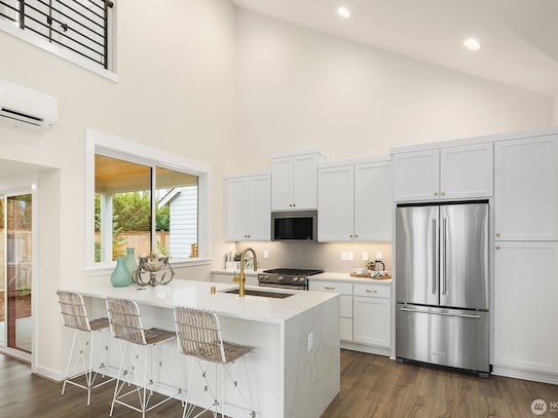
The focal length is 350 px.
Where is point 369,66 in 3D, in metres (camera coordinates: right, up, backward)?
(1.32, 2.08, -5.12)

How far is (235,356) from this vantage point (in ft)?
8.01

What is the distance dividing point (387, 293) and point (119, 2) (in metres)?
4.71

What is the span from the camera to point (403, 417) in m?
2.82

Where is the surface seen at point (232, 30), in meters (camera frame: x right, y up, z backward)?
(-0.81, 3.15, -6.18)

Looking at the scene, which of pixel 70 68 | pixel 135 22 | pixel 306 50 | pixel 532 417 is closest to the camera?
pixel 532 417

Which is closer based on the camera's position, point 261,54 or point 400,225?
point 400,225

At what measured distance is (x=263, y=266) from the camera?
5.82 m

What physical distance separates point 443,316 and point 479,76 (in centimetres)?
297

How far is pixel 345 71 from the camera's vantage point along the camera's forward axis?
531 centimetres

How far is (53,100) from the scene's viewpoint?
10.8 ft

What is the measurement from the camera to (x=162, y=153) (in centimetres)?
471

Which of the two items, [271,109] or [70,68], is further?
[271,109]

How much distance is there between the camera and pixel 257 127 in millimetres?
6073

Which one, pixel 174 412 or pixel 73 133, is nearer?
pixel 174 412

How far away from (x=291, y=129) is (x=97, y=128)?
2.94 meters

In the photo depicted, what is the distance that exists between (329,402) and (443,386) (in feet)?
3.93

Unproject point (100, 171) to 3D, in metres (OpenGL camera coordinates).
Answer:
(-2.07, 0.44, -4.08)

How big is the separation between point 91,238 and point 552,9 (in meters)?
4.68

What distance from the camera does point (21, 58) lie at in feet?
10.5

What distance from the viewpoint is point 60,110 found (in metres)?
3.52

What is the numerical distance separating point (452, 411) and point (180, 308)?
2367mm

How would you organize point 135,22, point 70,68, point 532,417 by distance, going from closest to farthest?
point 532,417
point 70,68
point 135,22
